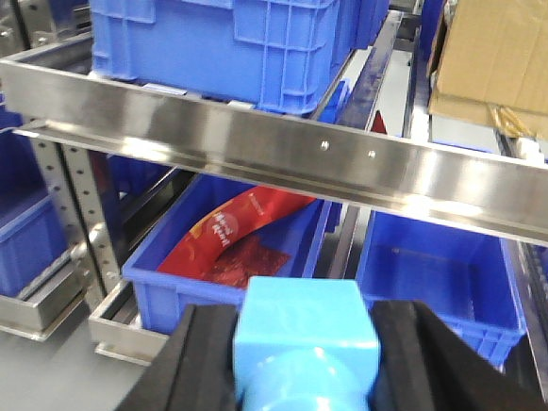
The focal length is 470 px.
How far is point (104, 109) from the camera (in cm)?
63.4
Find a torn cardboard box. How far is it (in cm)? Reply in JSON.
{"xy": [526, 57], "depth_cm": 59.8}
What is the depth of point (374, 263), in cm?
129.7
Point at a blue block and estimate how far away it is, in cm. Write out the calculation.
Position in the image: (307, 344)
Edge pixels: (233, 363), (377, 366)
Size in pixels = √((377 − 233)² + (366 − 363)²) = 144 px
Physical size ≈ 2.8 cm
Distance = focal length × physical size / size in pixels = 470 × 2.8 / 144 = 9.1 cm
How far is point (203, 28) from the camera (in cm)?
58.7
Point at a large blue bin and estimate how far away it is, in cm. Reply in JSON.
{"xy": [164, 294], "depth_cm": 92.0}
